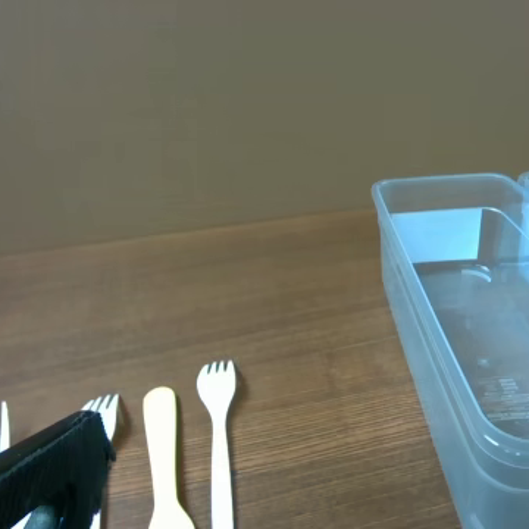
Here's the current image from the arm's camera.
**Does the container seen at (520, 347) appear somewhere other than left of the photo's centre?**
Yes

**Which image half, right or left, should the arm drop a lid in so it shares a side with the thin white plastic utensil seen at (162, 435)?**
Left

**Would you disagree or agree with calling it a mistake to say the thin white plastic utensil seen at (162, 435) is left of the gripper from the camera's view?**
Disagree

